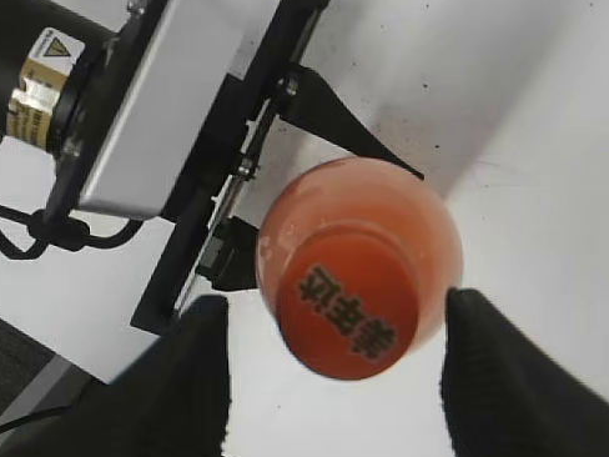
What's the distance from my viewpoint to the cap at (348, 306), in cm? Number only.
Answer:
12
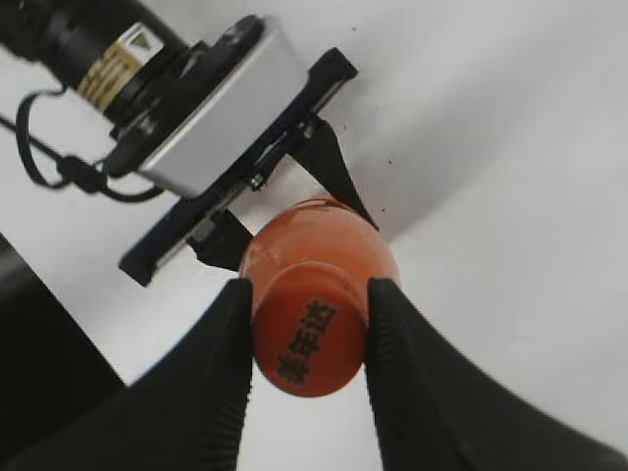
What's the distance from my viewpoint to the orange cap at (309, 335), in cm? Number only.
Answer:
11
